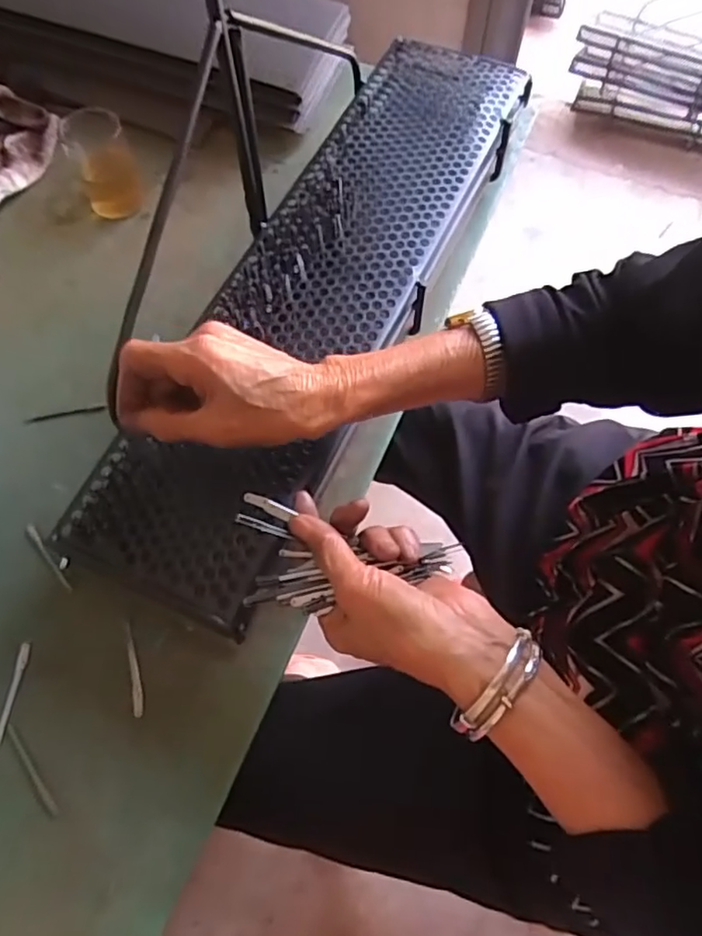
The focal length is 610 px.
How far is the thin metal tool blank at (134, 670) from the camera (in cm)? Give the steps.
Endpoints: (130, 623), (139, 718)
Physical size ~ 6.8 cm
Size in pixels = sqrt((139 - 130)**2 + (718 - 623)**2) = 95 px
Depth = focal length * physical size / size in pixels = 610 * 6.8 / 95 = 43.7 cm
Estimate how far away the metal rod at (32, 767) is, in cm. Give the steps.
Endpoints: (8, 726), (55, 817)
Physical size ~ 6.6 cm
Size in pixels = sqrt((55 - 8)**2 + (817 - 726)**2) = 102 px
Depth = focal length * physical size / size in pixels = 610 * 6.6 / 102 = 39.5 cm
